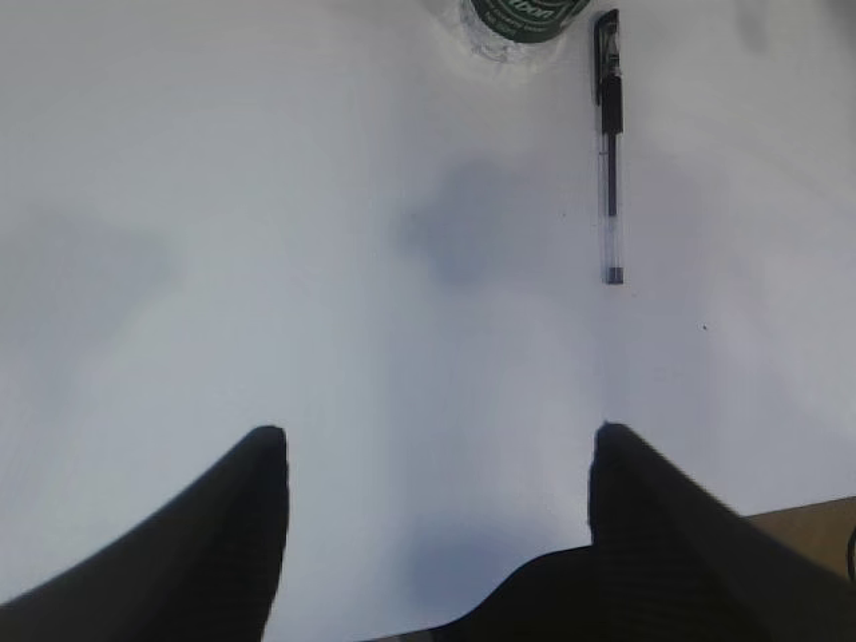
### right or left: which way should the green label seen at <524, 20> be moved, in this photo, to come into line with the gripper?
left

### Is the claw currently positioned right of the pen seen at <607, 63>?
no

